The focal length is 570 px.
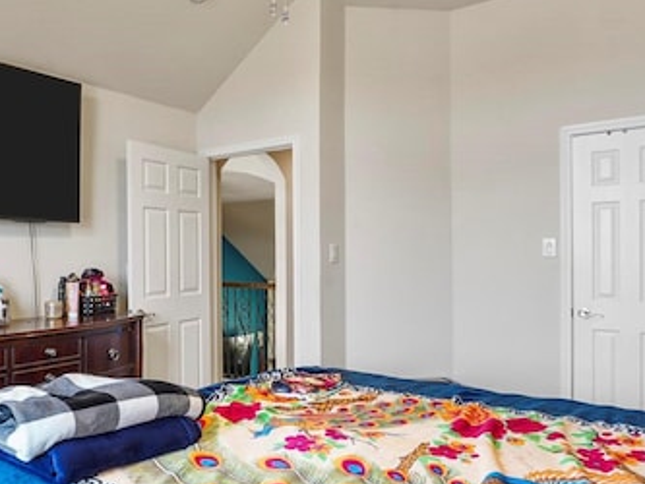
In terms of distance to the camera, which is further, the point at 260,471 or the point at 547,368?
the point at 547,368

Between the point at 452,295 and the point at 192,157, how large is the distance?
205cm

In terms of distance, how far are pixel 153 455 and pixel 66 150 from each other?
244 cm

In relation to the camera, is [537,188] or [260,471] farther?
[537,188]

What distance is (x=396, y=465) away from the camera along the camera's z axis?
136 cm

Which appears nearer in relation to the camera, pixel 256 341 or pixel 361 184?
pixel 361 184

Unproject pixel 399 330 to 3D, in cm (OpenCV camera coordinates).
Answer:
(51, 60, 388)

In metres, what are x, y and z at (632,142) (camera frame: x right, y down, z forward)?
(1.76, -0.56, 3.51)

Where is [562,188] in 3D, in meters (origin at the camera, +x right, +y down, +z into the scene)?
(1.45, -0.32, 3.68)

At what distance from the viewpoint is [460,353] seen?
13.1ft

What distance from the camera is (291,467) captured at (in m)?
1.31

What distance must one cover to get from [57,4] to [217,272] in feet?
7.05

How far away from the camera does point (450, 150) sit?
4064mm

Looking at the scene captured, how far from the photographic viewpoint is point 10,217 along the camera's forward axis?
116 inches

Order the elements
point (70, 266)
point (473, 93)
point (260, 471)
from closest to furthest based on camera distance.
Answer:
point (260, 471), point (70, 266), point (473, 93)

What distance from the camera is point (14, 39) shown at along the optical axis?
117 inches

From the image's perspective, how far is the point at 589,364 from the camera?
3581 mm

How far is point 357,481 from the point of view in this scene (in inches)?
49.9

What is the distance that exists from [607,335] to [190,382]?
2688 millimetres

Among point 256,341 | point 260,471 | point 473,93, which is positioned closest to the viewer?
point 260,471

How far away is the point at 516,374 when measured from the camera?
3.80 meters

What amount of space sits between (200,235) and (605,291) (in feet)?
8.58

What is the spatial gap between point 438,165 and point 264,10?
1.56 metres
